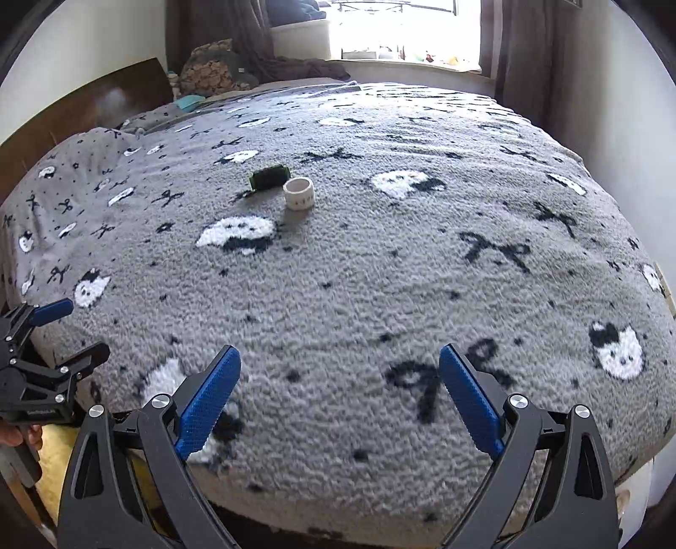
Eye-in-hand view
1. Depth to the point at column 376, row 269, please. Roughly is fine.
approximately 21 cm
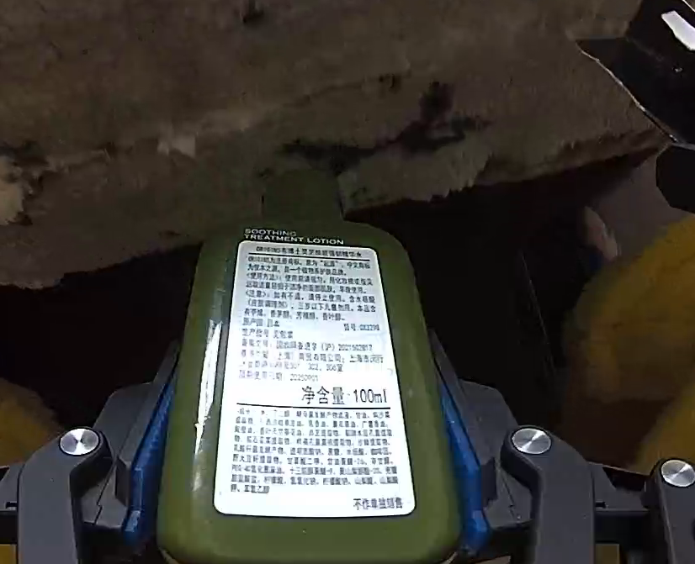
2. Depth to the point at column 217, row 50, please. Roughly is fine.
approximately 14 cm
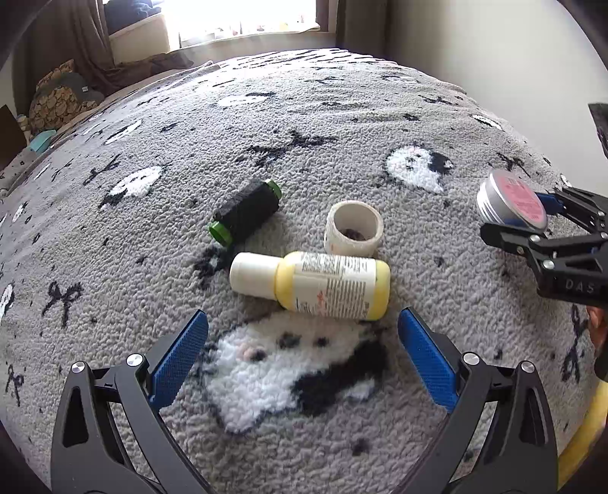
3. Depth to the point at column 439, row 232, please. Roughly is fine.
approximately 16 cm
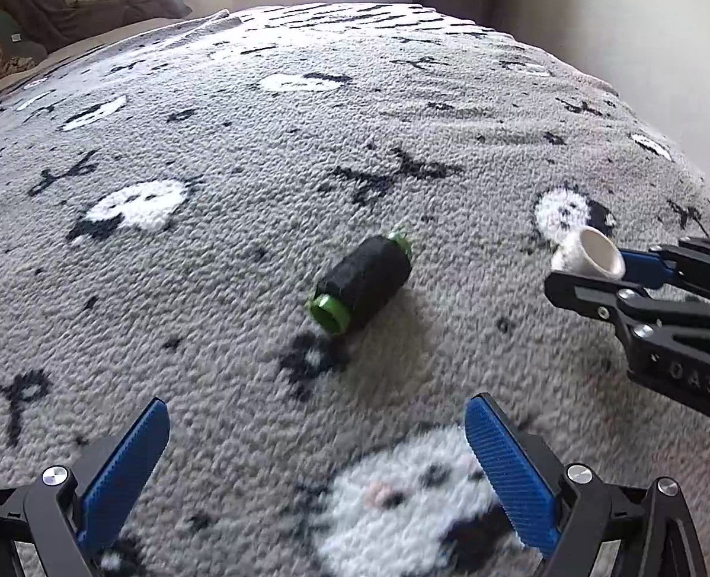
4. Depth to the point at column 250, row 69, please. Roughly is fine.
approximately 37 cm
